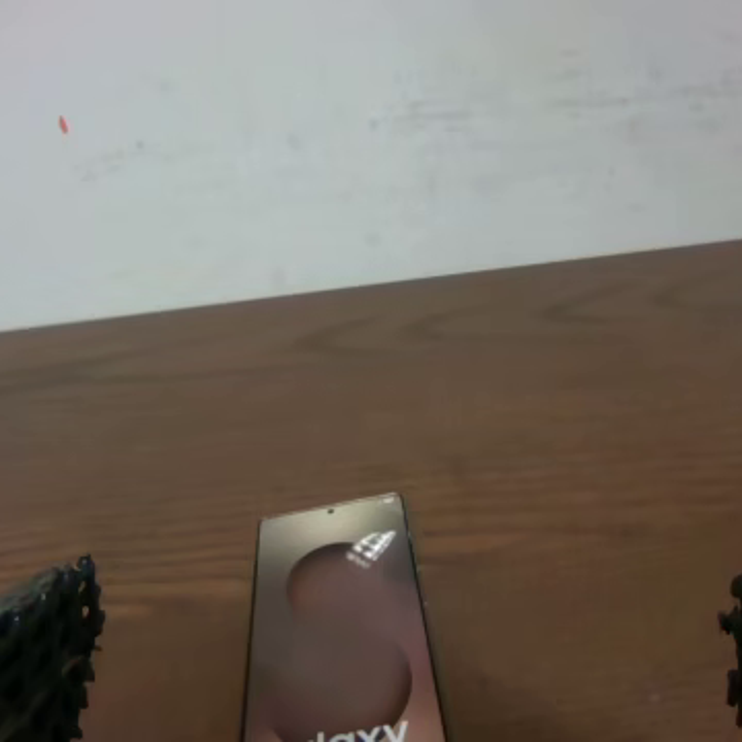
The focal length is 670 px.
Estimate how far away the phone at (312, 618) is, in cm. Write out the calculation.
Physical size ≈ 7.8 cm
Edge pixels: (252, 618), (423, 618)
Size in pixels = 423 − 252 = 171 px
Distance = focal length × physical size ÷ size in pixels = 670 × 7.8 ÷ 171 = 30.6 cm
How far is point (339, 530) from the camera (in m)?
0.344
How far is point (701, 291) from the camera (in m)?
0.561
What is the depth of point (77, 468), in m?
0.408
